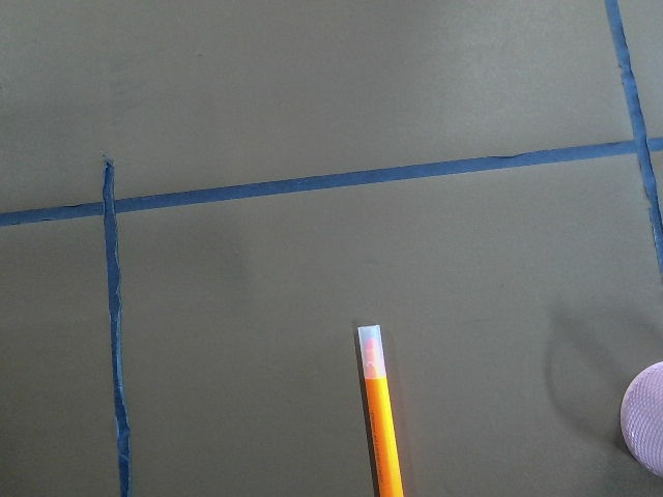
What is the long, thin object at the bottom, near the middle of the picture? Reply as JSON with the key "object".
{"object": "orange pen or marker with a clear cap"}

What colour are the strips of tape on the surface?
Blue

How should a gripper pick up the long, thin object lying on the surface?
Grip gently across its narrow width.

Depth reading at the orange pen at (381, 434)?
About 33 centimeters from the camera.

